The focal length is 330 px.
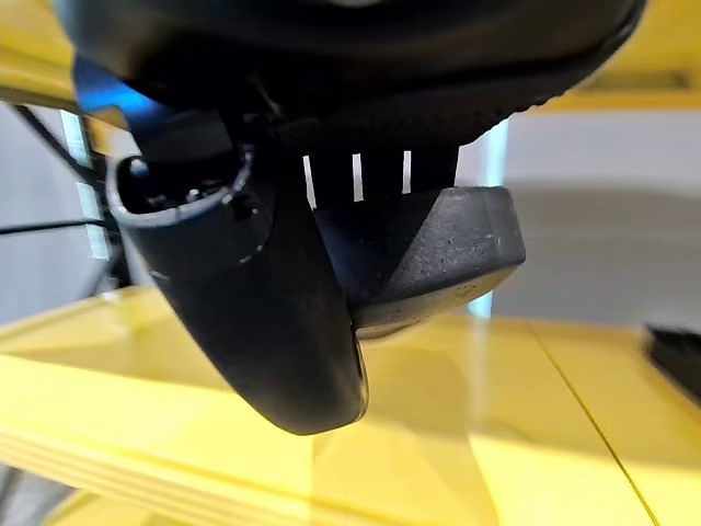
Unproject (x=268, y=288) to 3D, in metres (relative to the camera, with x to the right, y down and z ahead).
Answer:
(-0.015, 0.003, 0.060)

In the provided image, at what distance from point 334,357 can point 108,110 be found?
0.061 meters

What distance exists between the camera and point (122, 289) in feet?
2.478

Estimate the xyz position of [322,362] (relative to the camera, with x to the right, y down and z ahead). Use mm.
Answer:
(-6, 19, 70)

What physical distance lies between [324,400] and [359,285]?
27 millimetres

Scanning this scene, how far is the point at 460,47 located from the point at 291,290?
4.8cm

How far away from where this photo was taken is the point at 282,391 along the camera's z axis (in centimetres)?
7.0

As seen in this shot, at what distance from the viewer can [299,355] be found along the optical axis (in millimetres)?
67

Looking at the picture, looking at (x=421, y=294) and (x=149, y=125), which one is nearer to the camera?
(x=149, y=125)

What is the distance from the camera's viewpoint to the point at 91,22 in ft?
0.140

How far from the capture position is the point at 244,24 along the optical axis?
0.045m

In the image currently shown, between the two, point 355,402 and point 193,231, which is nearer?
point 193,231

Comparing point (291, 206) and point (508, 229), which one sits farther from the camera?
point (508, 229)

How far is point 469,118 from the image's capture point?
0.066m

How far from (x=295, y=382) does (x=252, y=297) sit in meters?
0.022

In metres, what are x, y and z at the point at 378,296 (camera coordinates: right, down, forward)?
(0.007, 0.006, 0.078)

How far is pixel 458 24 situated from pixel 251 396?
0.075 metres

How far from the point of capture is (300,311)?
0.064m

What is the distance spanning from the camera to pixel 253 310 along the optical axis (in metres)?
0.061

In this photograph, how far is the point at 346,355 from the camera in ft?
0.247
